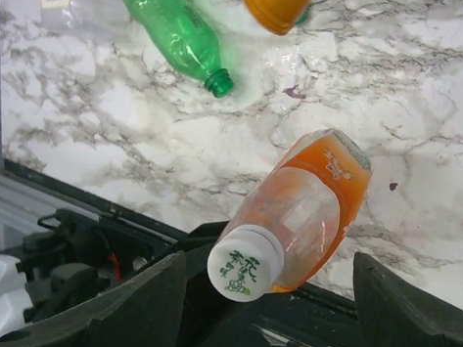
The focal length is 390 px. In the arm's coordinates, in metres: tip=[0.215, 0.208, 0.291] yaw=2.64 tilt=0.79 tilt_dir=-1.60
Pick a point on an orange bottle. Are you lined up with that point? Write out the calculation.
Orange bottle: pixel (292, 223)
Going straight down, the gripper lands at: (311, 235)
Error right in the picture ≈ -0.006 m
Error up in the picture ≈ 0.007 m
Picture right, in the arm's axes = (cos(yaw), sin(yaw)) = (cos(2.64), sin(2.64)) = (-0.877, 0.481)
Picture up, in the arm's axes = (-sin(yaw), cos(yaw)) = (-0.481, -0.877)
Move = error right * picture right + error up * picture up = -0.006 * (-0.877, 0.481) + 0.007 * (-0.481, -0.877) = (0.002, -0.009) m
New position = tip + move = (0.215, 0.208) + (0.002, -0.009) = (0.217, 0.199) m
Length of the move = sqrt(0.002^2 + (-0.009)^2) = 0.009 m
Lined up (within 0.02 m)? 0.009 < 0.02, so yes
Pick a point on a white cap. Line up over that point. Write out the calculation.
White cap: pixel (246, 260)
Going straight down, the gripper lands at: (311, 235)
Error right in the picture ≈ -0.014 m
Error up in the picture ≈ -0.003 m
Picture right, in the arm's axes = (cos(yaw), sin(yaw)) = (cos(2.64), sin(2.64)) = (-0.877, 0.481)
Picture up, in the arm's axes = (-sin(yaw), cos(yaw)) = (-0.481, -0.877)
Move = error right * picture right + error up * picture up = -0.014 * (-0.877, 0.481) + (-0.003) * (-0.481, -0.877) = (0.014, -0.004) m
New position = tip + move = (0.215, 0.208) + (0.014, -0.004) = (0.229, 0.204) m
Length of the move = sqrt(0.014^2 + (-0.004)^2) = 0.015 m
Lined up before moving (within 0.02 m)? 0.015 < 0.02, so yes
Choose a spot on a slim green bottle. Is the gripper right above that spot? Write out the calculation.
Slim green bottle: pixel (155, 1)
Going straight down, the gripper lands at: (311, 235)
Error right in the picture ≈ -0.242 m
Error up in the picture ≈ 0.197 m
Picture right, in the arm's axes = (cos(yaw), sin(yaw)) = (cos(2.64), sin(2.64)) = (-0.877, 0.481)
Picture up, in the arm's axes = (-sin(yaw), cos(yaw)) = (-0.481, -0.877)
Move = error right * picture right + error up * picture up = -0.242 * (-0.877, 0.481) + 0.197 * (-0.481, -0.877) = (0.117, -0.289) m
New position = tip + move = (0.215, 0.208) + (0.117, -0.289) = (0.332, -0.081) m
Length of the move = sqrt(0.117^2 + (-0.289)^2) = 0.312 m
Lined up (within 0.02 m)? 0.312 >= 0.02, so no
